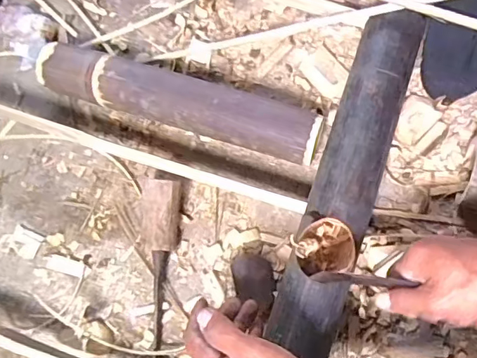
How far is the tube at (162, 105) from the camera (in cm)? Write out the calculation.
Endpoints: (37, 58), (312, 140)
Real size ≈ 32.8 cm
Size in pixels = √((312 - 37)² + (140 - 58)²) = 287 px
Focal length ≈ 500 px
Depth = focal length · real size / size in pixels = 500 · 32.8 / 287 = 57.1 cm
